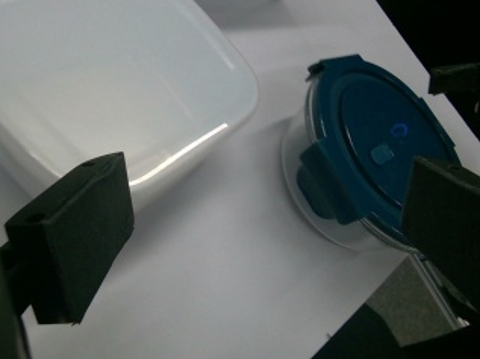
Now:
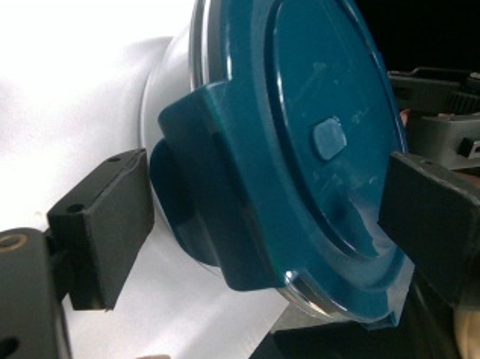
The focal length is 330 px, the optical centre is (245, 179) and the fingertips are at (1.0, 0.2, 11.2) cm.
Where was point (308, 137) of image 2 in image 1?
[368, 156]
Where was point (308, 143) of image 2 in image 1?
[368, 159]
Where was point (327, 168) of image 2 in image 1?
[382, 169]
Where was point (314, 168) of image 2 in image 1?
[374, 170]
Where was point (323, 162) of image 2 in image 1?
[378, 167]
